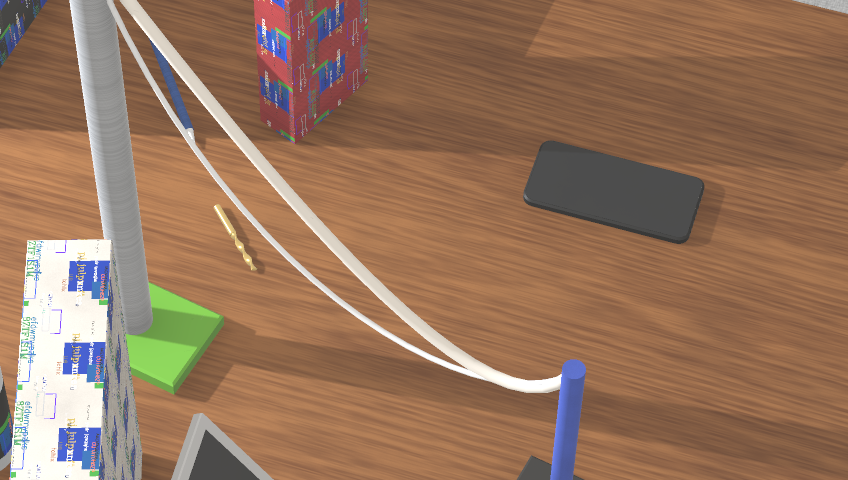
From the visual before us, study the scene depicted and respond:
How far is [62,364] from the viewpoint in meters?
1.677

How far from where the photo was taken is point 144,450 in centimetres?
196.4

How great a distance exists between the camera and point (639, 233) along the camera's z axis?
2.091m

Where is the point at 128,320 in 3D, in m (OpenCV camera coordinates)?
(-0.230, 0.063, 1.993)

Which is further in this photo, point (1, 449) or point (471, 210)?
point (471, 210)

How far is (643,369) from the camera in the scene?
2015mm

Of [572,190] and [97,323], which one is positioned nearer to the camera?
[97,323]

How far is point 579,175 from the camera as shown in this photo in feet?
6.949

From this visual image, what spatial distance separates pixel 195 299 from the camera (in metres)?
2.048

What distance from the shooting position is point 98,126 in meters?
1.799

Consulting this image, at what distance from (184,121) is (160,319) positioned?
0.207 m

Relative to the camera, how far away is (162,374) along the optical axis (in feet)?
6.522

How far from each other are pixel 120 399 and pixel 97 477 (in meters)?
0.160

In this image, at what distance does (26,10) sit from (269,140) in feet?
0.808

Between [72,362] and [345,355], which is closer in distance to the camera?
[72,362]

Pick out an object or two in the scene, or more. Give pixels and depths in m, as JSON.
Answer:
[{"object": "phone", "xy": [614, 191], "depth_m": 2.109}]

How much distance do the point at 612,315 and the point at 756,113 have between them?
0.247 meters

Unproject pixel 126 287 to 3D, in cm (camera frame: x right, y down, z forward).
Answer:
(-22.8, 3.6, 195.7)
